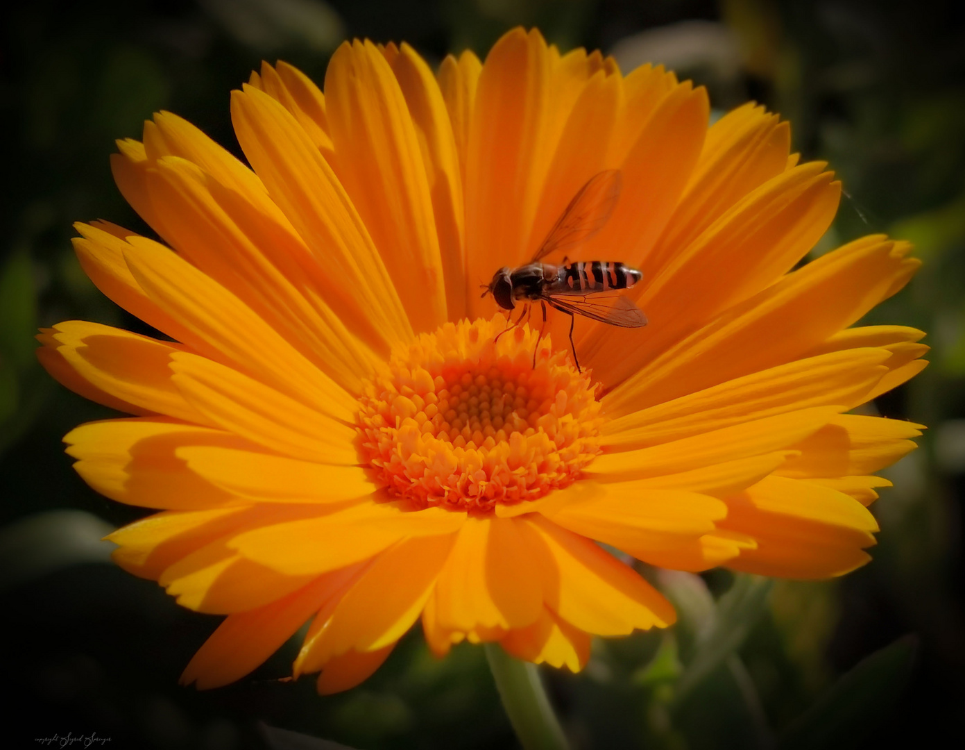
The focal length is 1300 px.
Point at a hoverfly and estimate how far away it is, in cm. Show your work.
Pixel: (579, 276)
Edges: (533, 360), (619, 173)
Span in the image = sqrt((619 - 533)^2 + (360 - 173)^2) = 206 px
Real span ≈ 1.5 cm
Depth = focal length * real span / span in the image = 1300 * 1.5 / 206 = 9.5 cm
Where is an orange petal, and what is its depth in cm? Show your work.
Pixel: (778, 322)
Edges: (610, 406), (908, 249)
Span in the image = sqrt((908 - 610)^2 + (406 - 249)^2) = 337 px
Real span ≈ 2.1 cm
Depth = focal length * real span / span in the image = 1300 * 2.1 / 337 = 8.1 cm
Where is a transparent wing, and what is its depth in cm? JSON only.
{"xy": [600, 307], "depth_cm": 9.5}
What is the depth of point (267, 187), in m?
0.085
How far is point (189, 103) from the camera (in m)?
0.112
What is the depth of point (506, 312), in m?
0.104
